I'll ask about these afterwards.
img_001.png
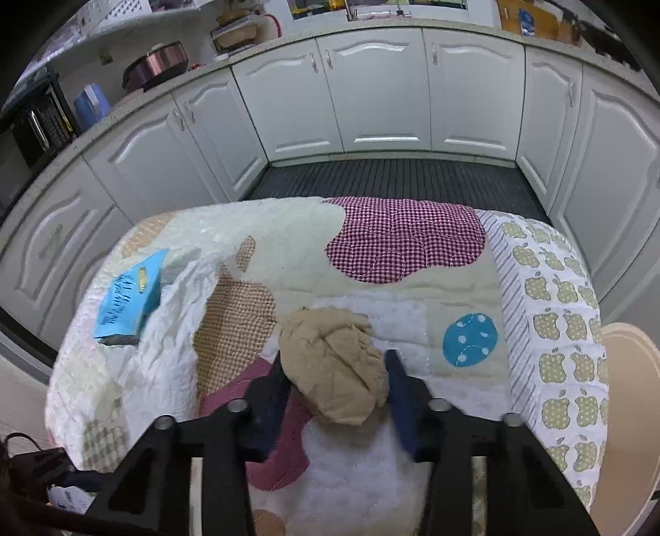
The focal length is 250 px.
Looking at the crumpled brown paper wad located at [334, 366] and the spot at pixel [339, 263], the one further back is the spot at pixel [339, 263].
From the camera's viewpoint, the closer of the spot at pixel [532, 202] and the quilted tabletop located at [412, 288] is the quilted tabletop located at [412, 288].
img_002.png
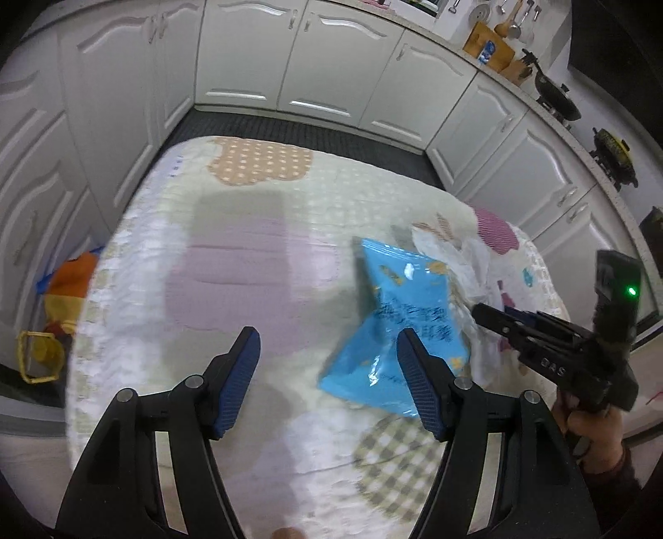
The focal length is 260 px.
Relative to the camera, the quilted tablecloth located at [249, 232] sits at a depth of 0.190 m.
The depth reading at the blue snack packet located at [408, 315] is 0.161 m.
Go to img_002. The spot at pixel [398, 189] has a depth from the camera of 0.273 m.
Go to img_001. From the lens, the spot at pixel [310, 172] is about 1.240 m away.
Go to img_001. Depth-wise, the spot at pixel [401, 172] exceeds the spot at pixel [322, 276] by 0.919 m.
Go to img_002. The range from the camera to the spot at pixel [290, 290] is 0.178 m.
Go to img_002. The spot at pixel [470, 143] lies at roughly 1.019 m from the camera.
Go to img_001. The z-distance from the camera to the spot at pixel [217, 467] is 0.050 m.
